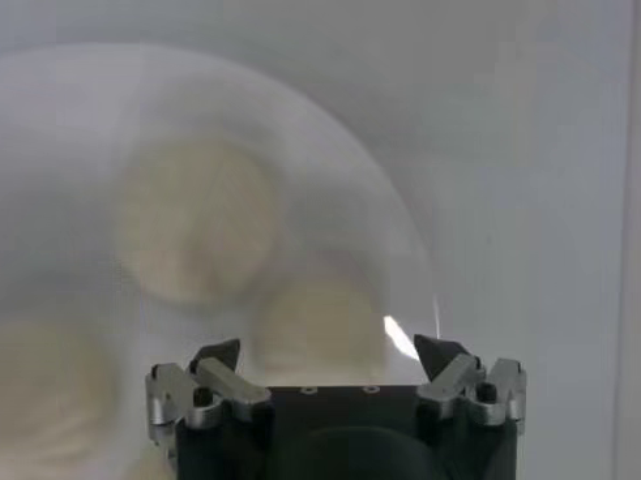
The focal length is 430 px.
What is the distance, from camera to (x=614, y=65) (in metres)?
0.364

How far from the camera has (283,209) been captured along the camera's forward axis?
0.793 ft

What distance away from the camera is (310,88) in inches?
10.13

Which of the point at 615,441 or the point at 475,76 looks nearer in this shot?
the point at 475,76

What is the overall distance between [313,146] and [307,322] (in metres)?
0.101

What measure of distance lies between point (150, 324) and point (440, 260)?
0.187 meters

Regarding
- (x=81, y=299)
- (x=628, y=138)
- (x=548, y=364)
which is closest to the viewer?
(x=81, y=299)

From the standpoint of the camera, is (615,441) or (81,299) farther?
(615,441)

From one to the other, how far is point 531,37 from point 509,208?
0.431ft

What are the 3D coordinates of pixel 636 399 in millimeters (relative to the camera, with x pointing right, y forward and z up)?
(270, 368, -137)

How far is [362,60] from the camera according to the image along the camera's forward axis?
0.271 meters

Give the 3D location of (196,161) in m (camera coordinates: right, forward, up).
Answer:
(-0.065, 0.223, 0.041)

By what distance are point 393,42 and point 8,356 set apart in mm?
278

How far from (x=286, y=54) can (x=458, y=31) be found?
0.429 ft

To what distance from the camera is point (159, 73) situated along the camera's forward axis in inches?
8.09

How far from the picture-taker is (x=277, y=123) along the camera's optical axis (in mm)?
231

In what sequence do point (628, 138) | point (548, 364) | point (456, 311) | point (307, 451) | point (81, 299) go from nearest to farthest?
point (307, 451)
point (81, 299)
point (456, 311)
point (548, 364)
point (628, 138)

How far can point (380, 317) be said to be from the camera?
10.42 inches

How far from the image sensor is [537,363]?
0.329 metres

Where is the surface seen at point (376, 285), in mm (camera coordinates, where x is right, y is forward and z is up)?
(34, 262, -27)

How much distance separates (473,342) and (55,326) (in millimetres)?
258

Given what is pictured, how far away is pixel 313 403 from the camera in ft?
0.509
